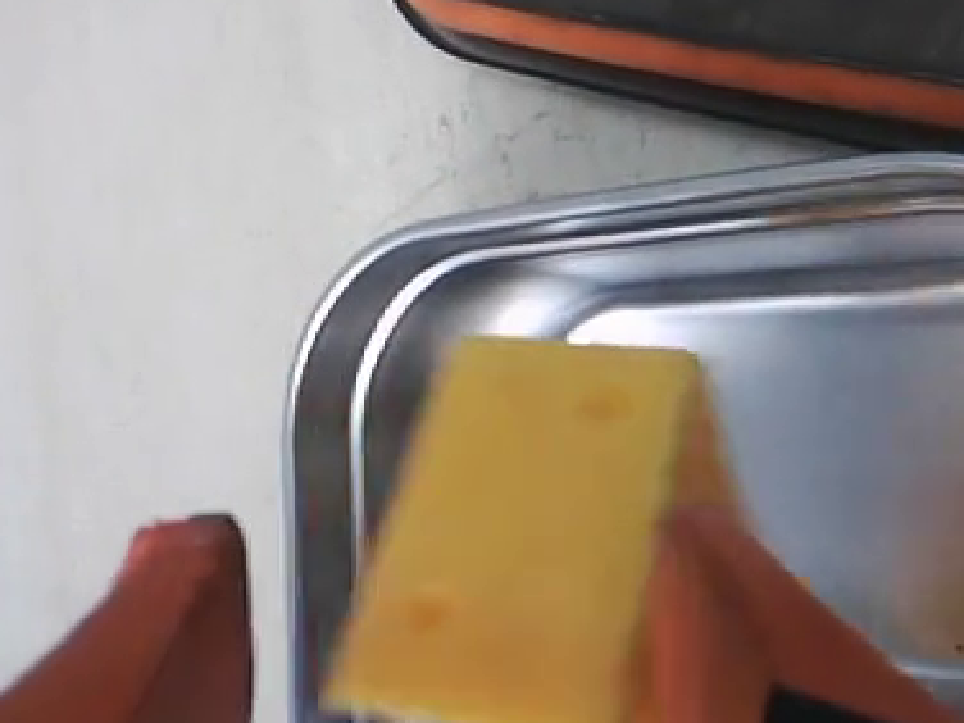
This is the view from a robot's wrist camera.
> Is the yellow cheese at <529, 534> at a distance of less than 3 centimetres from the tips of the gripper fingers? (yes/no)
yes
